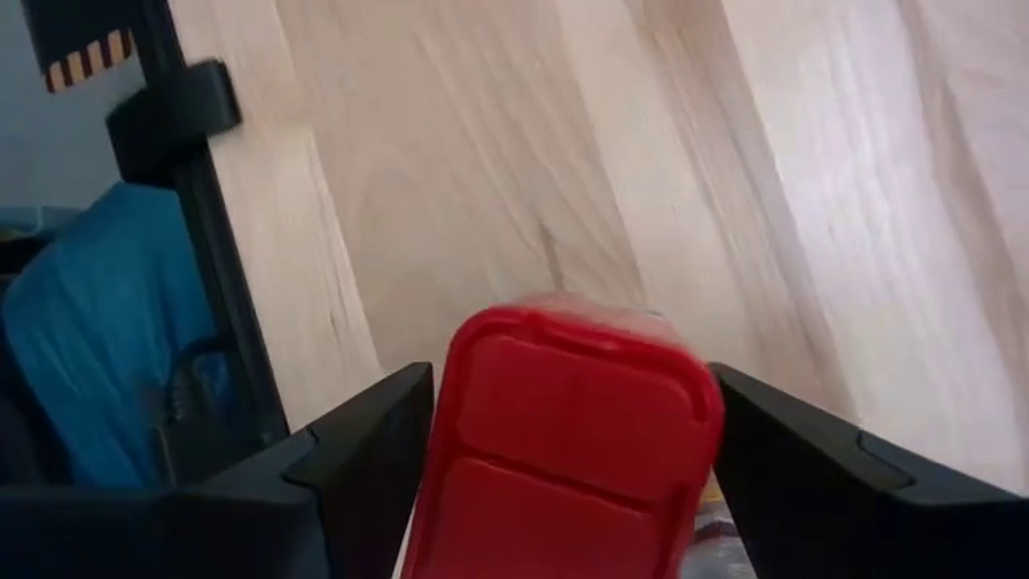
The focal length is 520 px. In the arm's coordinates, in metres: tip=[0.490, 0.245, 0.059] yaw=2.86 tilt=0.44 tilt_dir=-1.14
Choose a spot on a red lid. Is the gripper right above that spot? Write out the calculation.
Red lid: pixel (561, 443)
Where the gripper would land: (565, 378)
Offset right in the image ≈ 0.003 m
Offset up in the image ≈ -0.006 m
Image right, in the arm's axes = (cos(yaw), sin(yaw)) = (cos(2.86), sin(2.86)) = (-0.961, 0.278)
Image up, in the arm's axes = (-sin(yaw), cos(yaw)) = (-0.278, -0.961)
Move = offset right × image right + offset up × image up = 0.003 × (-0.961, 0.278) + (-0.006) × (-0.278, -0.961) = (-0.001, 0.007) m
Goal = tip + move = (0.490, 0.245) + (-0.001, 0.007) = (0.489, 0.252) m
Distance to move = √((-0.001)² + 0.007²) = 0.007 m
Lined up (within 0.02 m)? 0.007 < 0.02, so yes
